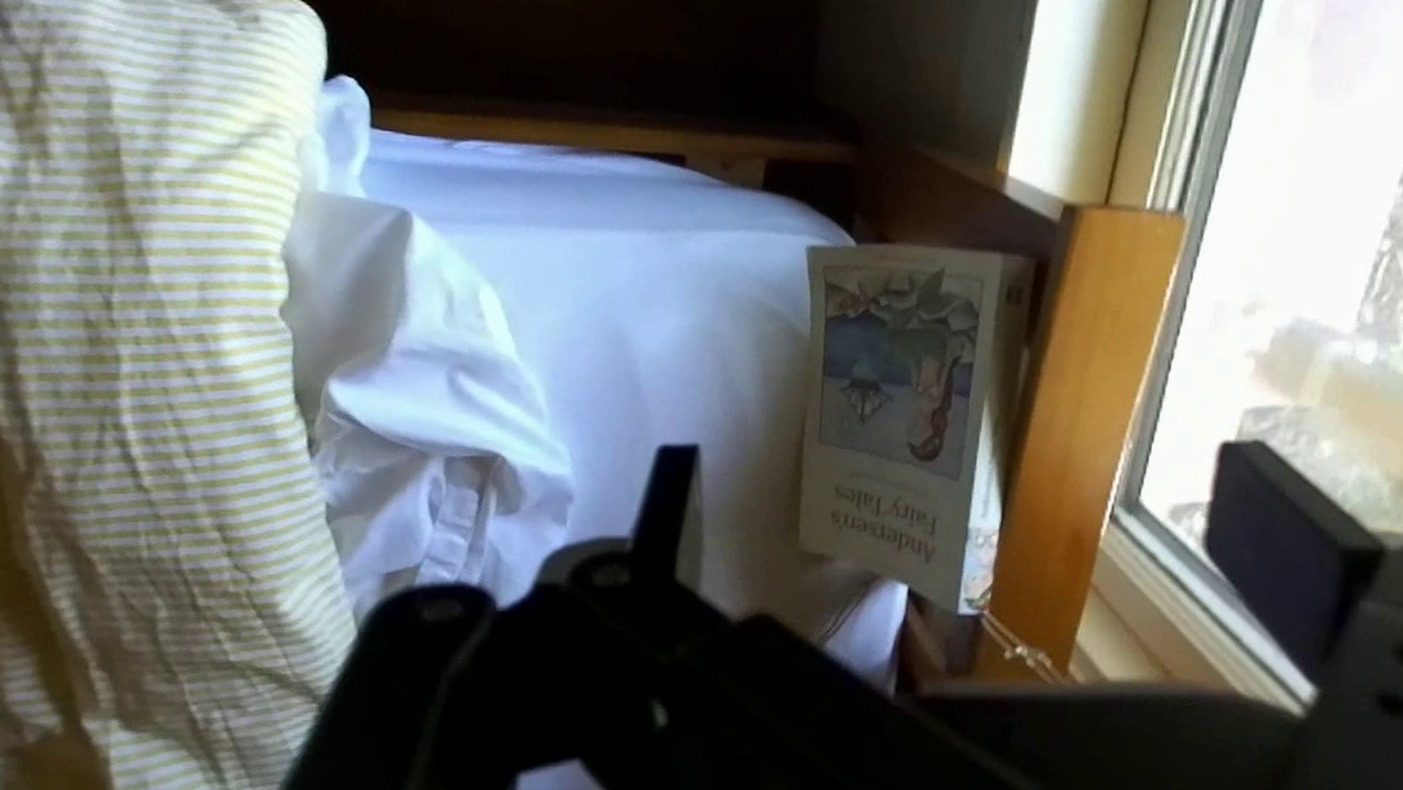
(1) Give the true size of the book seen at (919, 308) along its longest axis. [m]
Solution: 0.193 meters
